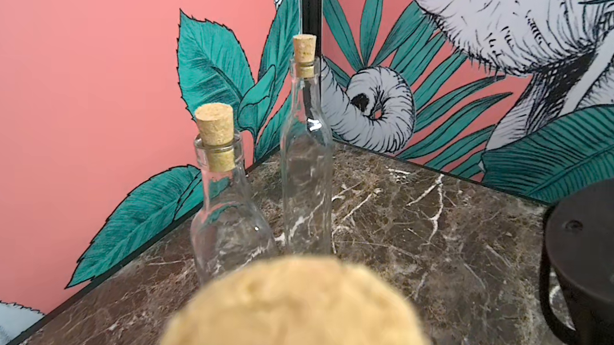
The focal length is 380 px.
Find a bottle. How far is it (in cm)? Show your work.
Position in the image: (304, 136)
Edge pixels: (280, 144), (332, 144)
Span in the image = 332 - 280 = 52 px
Real span ≈ 5.4 cm
Depth = focal length × real span / span in the image = 380 × 5.4 / 52 = 39.5 cm
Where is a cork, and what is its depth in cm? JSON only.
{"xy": [213, 114], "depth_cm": 22.8}
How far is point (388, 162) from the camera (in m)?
0.718
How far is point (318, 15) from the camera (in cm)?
76.5
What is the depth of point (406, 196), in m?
0.629
